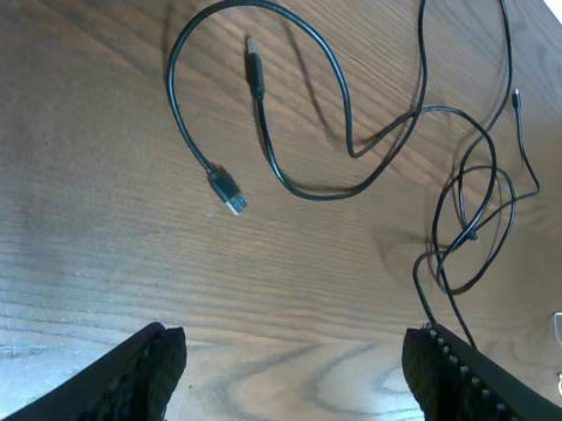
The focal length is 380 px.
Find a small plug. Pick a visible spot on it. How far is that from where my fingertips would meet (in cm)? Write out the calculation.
Where the fingertips would meet: pixel (292, 345), depth ≈ 9.5 cm
Small plug: pixel (227, 191), depth ≈ 27.9 cm
Forward = object depth - fingertip depth = 27.9 - 9.5 = 18.4 cm
Right of the fingertips ≈ -5.0 cm
Down from the fingertips ≈ -4.8 cm
Total distance = sqrt(forward^2 + right^2 + down^2) = sqrt(18.4^2 + (-5.0)^2 + (-4.8)^2) = 19.7 cm
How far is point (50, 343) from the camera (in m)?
0.230
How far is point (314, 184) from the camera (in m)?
0.341
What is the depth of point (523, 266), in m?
0.605
